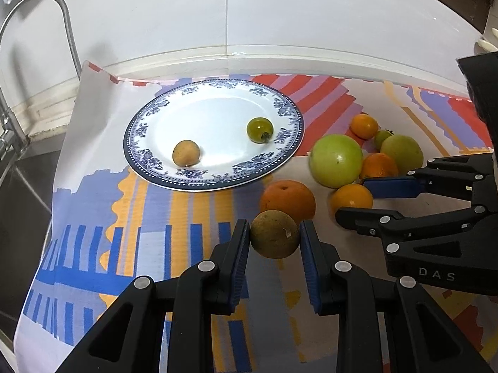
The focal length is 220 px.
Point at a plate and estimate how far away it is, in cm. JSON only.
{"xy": [210, 113], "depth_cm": 26.9}
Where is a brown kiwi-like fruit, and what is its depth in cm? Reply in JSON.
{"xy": [273, 236], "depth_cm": 10.8}
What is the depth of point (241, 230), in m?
0.105
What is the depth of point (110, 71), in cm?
27.7
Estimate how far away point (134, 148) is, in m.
0.203
